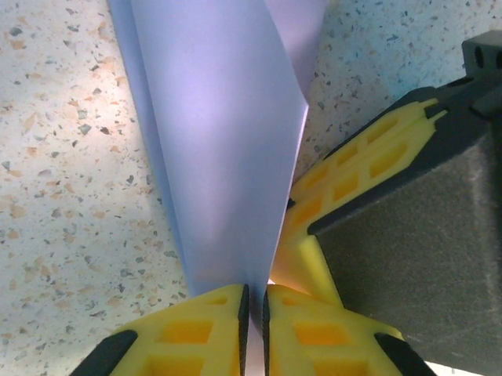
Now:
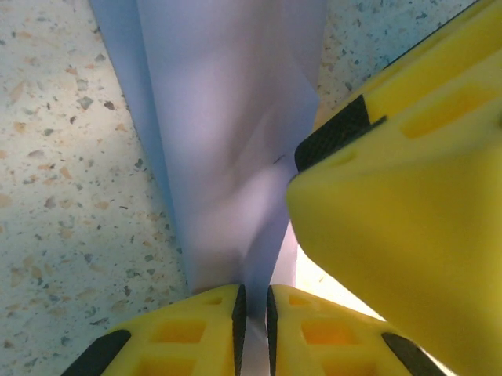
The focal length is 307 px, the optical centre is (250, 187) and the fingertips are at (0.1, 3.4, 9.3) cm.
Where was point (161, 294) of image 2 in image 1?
[151, 292]
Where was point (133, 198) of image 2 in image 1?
[126, 209]
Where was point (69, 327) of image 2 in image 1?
[72, 317]
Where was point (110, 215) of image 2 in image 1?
[106, 223]
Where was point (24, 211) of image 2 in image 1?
[35, 220]
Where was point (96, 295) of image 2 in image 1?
[94, 291]
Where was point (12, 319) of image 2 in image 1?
[25, 310]
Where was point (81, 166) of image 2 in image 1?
[82, 182]
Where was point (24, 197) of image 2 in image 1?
[35, 208]
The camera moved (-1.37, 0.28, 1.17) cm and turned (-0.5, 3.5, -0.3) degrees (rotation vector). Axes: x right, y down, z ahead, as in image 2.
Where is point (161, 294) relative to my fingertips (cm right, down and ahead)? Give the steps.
Same point in image 1: (151, 292)
Lens distortion: small
Corrected for the turn = (151, 292) rotated by (0.5, -3.5, 0.3) degrees = (130, 291)
Shift in x = 130 − 161 = -31 px
Pixels from centre = 130 − 250 = -120 px
Depth = (focal length × move right − pixels from centre × move ahead) ÷ shift = (307 × (-1.37) − (-120) × 1.17) ÷ (-31) = (-420.59 − (-140.4)) ÷ (-31) = -280.19 ÷ (-31) = 9.0 cm
Right of the camera = (x − centre x) × depth ÷ focal length = (161 − 250) × 9.0 ÷ 307 = -2.6 cm
Down from the camera = (y − centre y) × depth ÷ focal length = (294 − 187) × 9.0 ÷ 307 = 3.1 cm
From the fingertips = (right, down, depth) − fingertips = (-2.6, 3.1, 9.0) − (0.1, 3.4, 9.3) = (-2.7, -0.3, -0.3) cm
Between the fingers? maybe
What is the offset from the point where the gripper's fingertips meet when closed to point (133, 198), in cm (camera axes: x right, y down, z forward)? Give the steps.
Same point in image 1: (126, 209)
Lens distortion: small
Corrected for the turn = (126, 209) rotated by (0.5, -3.5, 0.3) degrees = (104, 206)
Shift in x = 104 − 133 = -29 px
Pixels from centre = 104 − 250 = -146 px
Depth = (focal length × move right − pixels from centre × move ahead) ÷ shift = (307 × (-1.37) − (-146) × 1.17) ÷ (-29) = (-420.59 − (-170.82)) ÷ (-29) = -249.77 ÷ (-29) = 8.6 cm
Right of the camera = (x − centre x) × depth ÷ focal length = (133 − 250) × 8.6 ÷ 307 = -3.3 cm
Down from the camera = (y − centre y) × depth ÷ focal length = (198 − 187) × 8.6 ÷ 307 = 0.3 cm
From the fingertips = (right, down, depth) − fingertips = (-3.3, 0.3, 8.6) − (0.1, 3.4, 9.3) = (-3.4, -3.1, -0.7) cm
Between the fingers? no
